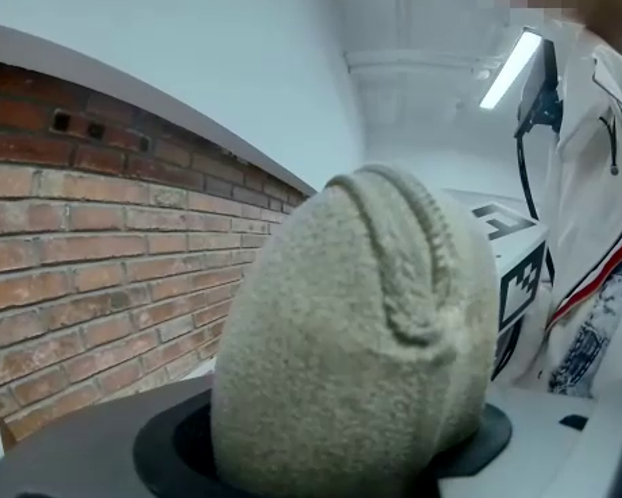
Which object has the greater depth, point (x=236, y=392) or point (x=169, y=189)? Answer: Point (x=169, y=189).
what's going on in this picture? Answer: a fuzzy beige fabric object with a raised seam fills the middle of the view, with bricks on one side and a white box with black-and-white markers behind it.
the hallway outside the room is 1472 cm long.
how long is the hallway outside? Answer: the hallway outside is 1472 cm long.
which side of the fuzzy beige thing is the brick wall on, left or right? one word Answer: left
What's the depth of the point at (x=354, y=352) in this frame (metres)? Answer: 0.056 m.
Can you tell how far point (x=193, y=316) is from the camera (metres)? Answer: 0.546 m.
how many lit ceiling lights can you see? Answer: just one
